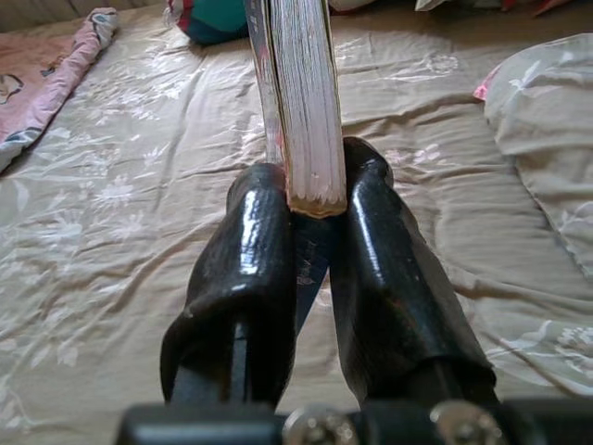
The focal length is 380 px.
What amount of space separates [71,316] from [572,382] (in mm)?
586

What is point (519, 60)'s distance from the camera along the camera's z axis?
1.760ft

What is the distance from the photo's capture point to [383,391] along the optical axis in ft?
0.26

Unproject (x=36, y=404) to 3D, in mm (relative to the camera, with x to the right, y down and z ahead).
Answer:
(-300, 217, 434)

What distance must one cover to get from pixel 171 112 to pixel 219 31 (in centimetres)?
29.9

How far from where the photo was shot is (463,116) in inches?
24.45

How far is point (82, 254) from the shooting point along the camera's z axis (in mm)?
580

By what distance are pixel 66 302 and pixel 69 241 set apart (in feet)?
0.41

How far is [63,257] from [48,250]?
4.0cm

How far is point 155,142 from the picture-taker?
29.66 inches

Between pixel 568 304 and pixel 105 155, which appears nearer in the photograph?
pixel 568 304

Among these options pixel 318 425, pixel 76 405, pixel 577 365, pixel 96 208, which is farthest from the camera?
pixel 96 208

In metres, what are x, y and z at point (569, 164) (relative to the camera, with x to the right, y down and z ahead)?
(0.317, -0.063, 0.417)

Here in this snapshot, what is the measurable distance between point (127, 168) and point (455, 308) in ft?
2.42

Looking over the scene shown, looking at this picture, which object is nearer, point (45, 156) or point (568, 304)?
point (568, 304)

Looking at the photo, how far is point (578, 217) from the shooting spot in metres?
0.40

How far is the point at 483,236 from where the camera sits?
1.542ft

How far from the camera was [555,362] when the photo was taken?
0.35 meters

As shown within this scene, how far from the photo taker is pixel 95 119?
0.86 metres

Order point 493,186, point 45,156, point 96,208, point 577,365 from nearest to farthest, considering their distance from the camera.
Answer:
1. point 577,365
2. point 493,186
3. point 96,208
4. point 45,156

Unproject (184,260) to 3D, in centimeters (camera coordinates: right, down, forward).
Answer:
(-15.5, 6.0, 53.3)

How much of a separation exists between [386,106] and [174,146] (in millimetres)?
416

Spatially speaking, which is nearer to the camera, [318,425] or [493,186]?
[318,425]
